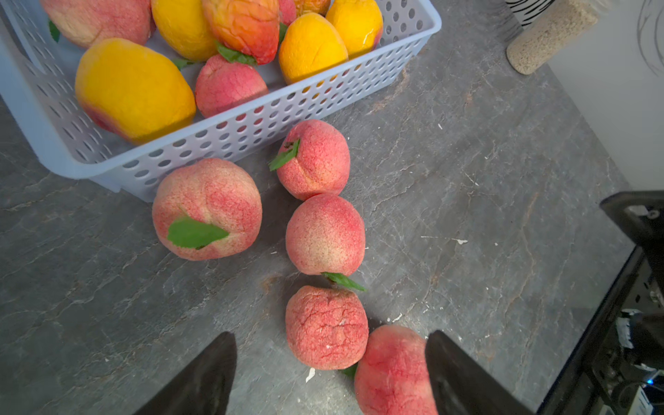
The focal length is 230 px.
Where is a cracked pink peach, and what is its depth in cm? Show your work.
Position in the image: (326, 326)
Edges: (285, 325), (368, 332)
Size in the image = sqrt((368 - 285)^2 + (332 - 325)^2) = 83 px
True size ≈ 6.6 cm
Depth = focal length * true size / size in the image = 230 * 6.6 / 83 = 18.3 cm
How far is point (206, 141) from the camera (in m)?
0.170
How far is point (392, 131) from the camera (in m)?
0.299
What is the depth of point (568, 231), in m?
0.352
